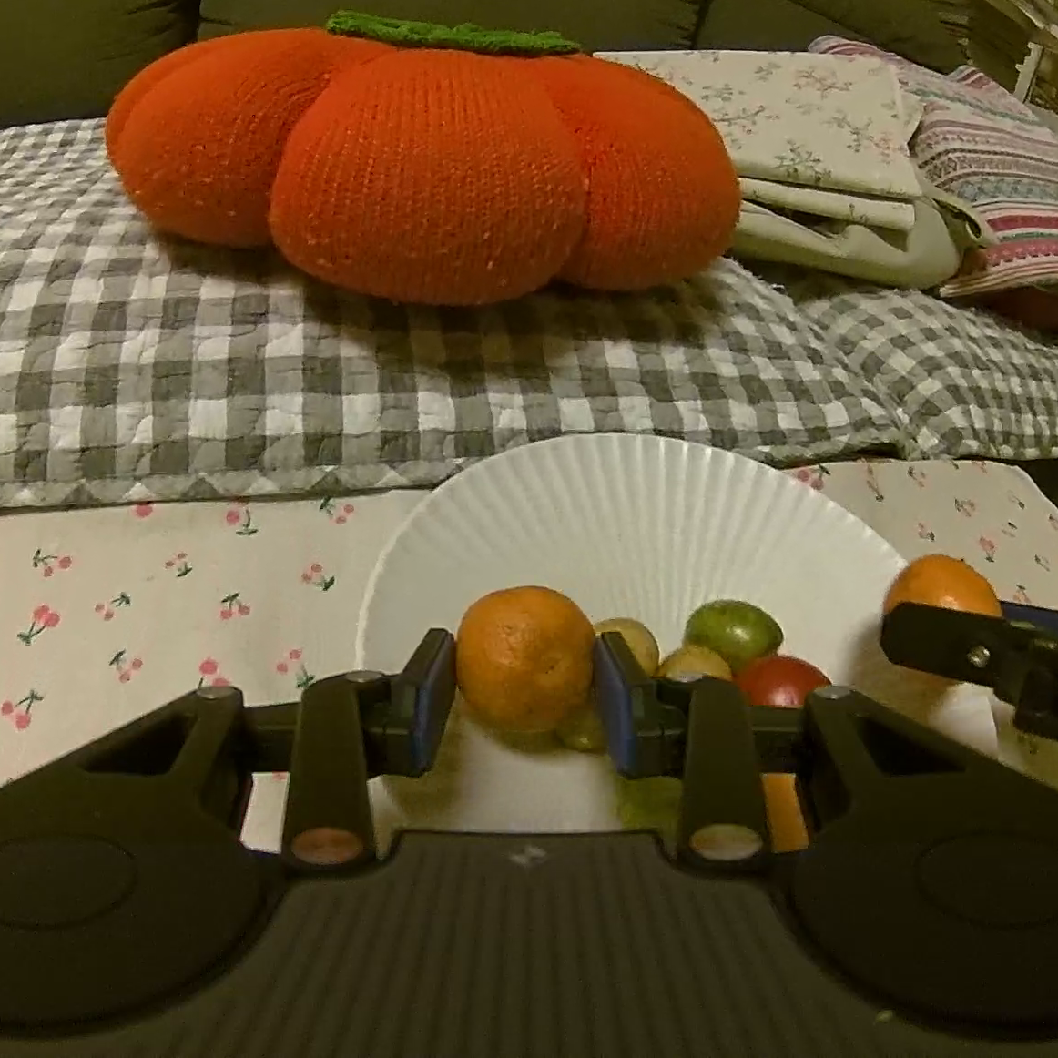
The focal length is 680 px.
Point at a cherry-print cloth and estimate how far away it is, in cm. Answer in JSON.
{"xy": [80, 604], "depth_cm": 20.4}
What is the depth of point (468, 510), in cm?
22.9
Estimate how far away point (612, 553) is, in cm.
24.9
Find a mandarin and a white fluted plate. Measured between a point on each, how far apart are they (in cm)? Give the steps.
Mandarin: pixel (526, 658), depth: about 14.6 cm
White fluted plate: pixel (626, 503), depth: about 25.7 cm
Difference in the image plane: about 4.9 cm
Depth difference = 25.7 - 14.6 = 11.1 cm
Total distance = sqrt(difference in the image plane^2 + depth difference^2) = sqrt(4.9^2 + 11.1^2) = 12.1 cm
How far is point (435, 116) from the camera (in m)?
0.236
